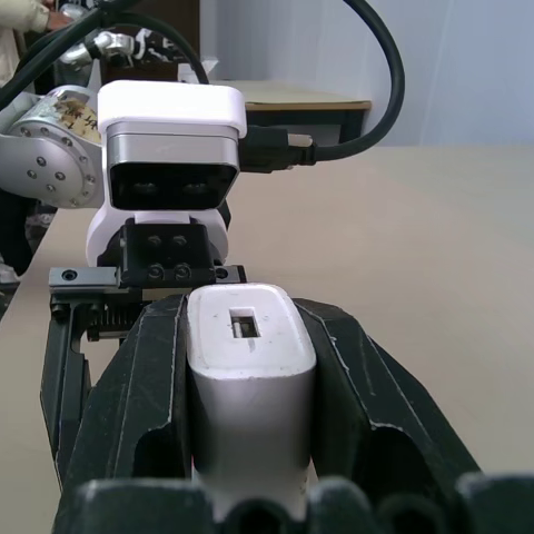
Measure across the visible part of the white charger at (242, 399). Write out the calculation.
Physical size ≈ 1.9 cm
Endpoints: (193, 399), (312, 399)
Size in pixels = 312 − 193 = 119 px
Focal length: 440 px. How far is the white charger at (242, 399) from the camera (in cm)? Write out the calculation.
Depth = focal length × physical size / size in pixels = 440 × 1.9 / 119 = 7.0 cm
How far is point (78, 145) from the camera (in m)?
0.233
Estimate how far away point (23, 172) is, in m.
0.247
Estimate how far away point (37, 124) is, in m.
0.230
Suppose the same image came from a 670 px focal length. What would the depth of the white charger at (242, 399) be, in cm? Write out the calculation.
Depth = focal length × physical size / size in pixels = 670 × 1.9 / 119 = 10.7 cm
